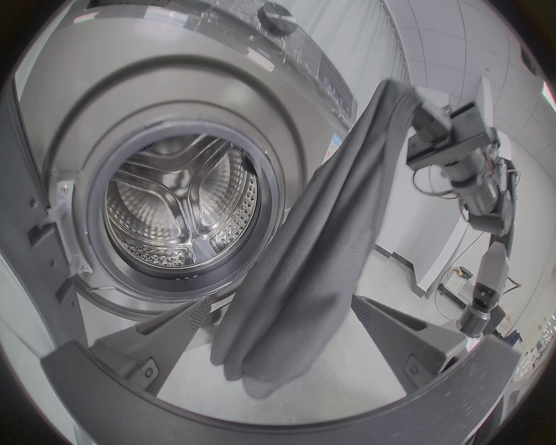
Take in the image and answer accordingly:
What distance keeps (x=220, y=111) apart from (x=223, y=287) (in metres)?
0.33

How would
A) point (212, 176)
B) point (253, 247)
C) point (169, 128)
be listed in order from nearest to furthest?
point (169, 128), point (253, 247), point (212, 176)

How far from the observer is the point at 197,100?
13.2 cm

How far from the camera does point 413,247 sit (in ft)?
6.02

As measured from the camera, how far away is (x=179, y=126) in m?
0.13

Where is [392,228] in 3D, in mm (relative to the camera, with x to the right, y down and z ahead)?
(1790, 101, 1989)

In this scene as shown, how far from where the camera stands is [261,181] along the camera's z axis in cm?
26.5

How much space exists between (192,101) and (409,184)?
264.4 cm

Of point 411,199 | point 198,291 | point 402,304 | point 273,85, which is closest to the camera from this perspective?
point 273,85

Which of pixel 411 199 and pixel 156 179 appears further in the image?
pixel 411 199

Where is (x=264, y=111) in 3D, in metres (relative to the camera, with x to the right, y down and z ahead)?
(-0.019, -0.160, 0.188)

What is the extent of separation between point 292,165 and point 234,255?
252 millimetres

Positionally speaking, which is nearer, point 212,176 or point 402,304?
point 212,176

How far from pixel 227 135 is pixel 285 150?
0.364ft

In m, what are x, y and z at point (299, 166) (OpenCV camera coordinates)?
(0.043, -0.110, 0.285)

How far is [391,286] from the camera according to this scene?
4.031ft

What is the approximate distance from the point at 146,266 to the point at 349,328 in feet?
3.01

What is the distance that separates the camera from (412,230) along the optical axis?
1.82m

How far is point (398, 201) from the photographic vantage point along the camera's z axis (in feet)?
6.19

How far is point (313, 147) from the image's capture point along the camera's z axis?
276 millimetres

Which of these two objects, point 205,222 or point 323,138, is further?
point 205,222

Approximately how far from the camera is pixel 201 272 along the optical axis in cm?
32.2

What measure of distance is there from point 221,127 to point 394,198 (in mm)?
2547
